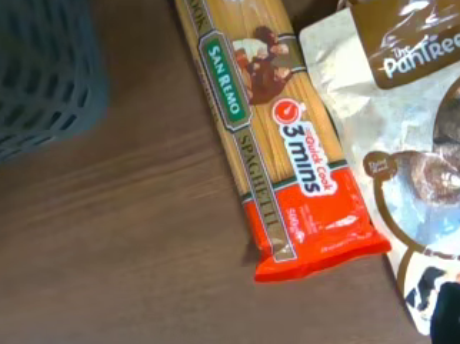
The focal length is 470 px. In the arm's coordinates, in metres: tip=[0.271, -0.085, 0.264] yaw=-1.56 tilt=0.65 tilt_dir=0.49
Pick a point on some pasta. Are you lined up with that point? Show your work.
Pasta: pixel (313, 230)
Going straight down, the gripper lands at: (322, 230)
Offset right in the image: about -0.006 m
Offset up in the image: about 0.000 m
Image right, in the arm's axes = (cos(yaw), sin(yaw)) = (cos(-1.56), sin(-1.56)) = (0.011, -1.000)
Image up, in the arm's axes = (-sin(yaw), cos(yaw)) = (1.000, 0.011)
Move = offset right * image right + offset up * image up = -0.006 * (0.011, -1.000) + 0.000 * (1.000, 0.011) = (0.000, 0.006) m
New position = tip + move = (0.271, -0.085) + (0.000, 0.006) = (0.271, -0.079) m
Distance to move = sqrt(0.000^2 + 0.006^2) = 0.006 m
Lined up (within 0.02 m)? 0.006 < 0.02, so yes
